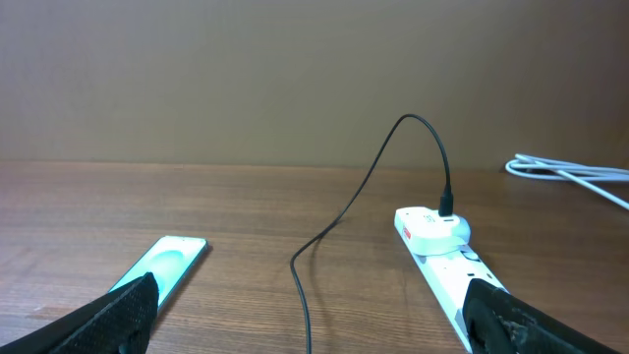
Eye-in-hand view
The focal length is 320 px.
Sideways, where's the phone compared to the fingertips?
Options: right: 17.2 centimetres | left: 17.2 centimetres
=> left: 17.2 centimetres
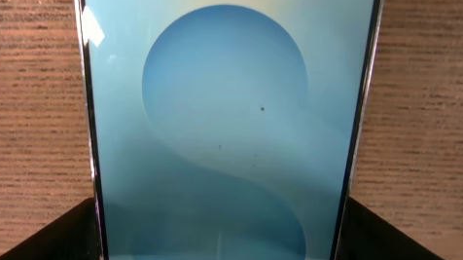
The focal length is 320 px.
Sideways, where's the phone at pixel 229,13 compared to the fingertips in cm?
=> Right: 0.3 centimetres
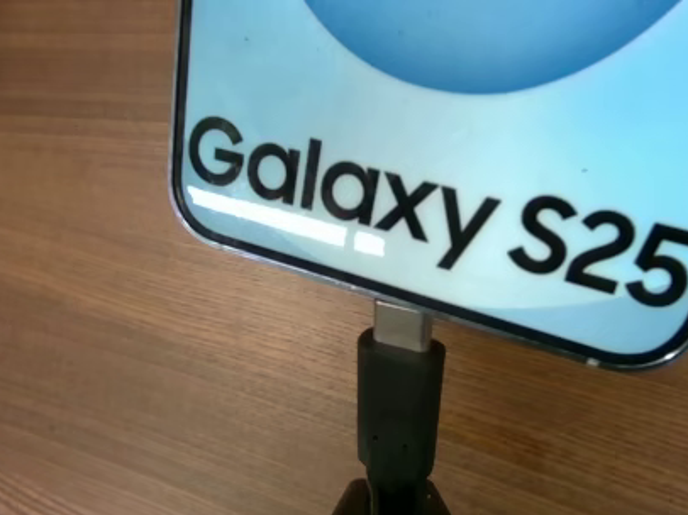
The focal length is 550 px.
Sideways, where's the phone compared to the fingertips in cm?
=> Right: 1.2 centimetres
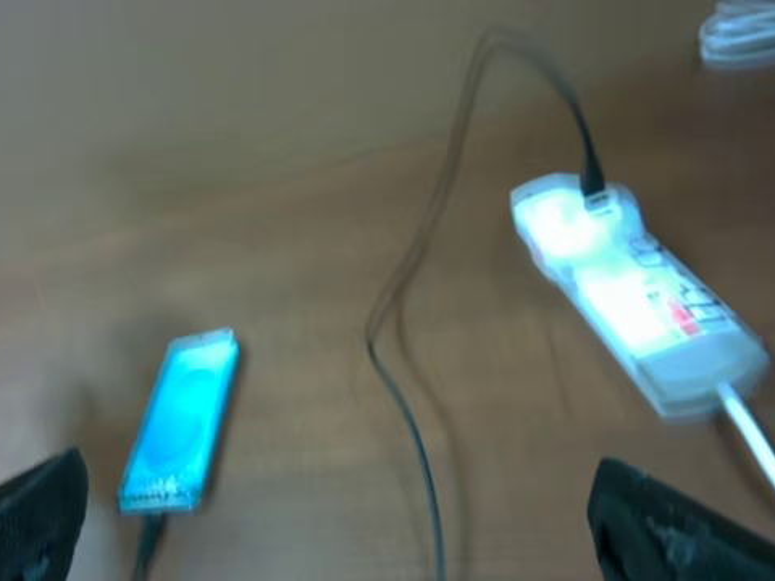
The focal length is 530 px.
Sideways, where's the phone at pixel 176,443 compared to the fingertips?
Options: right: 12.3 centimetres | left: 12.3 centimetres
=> left: 12.3 centimetres
